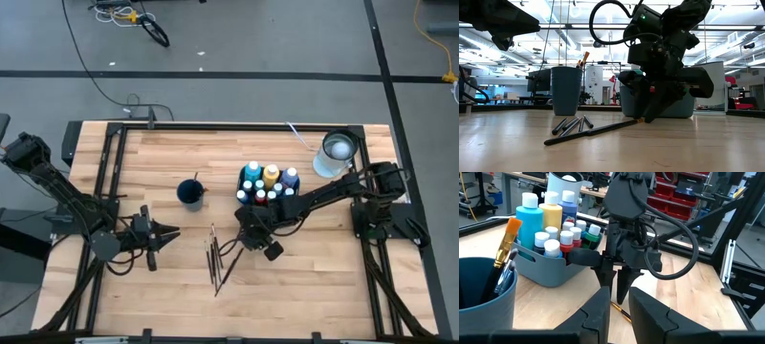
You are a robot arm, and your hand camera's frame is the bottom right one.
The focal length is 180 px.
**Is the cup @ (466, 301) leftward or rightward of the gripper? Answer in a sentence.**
In this image, the cup @ (466, 301) sits on the gripper's left.

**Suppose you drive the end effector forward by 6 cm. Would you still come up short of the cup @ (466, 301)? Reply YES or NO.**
YES

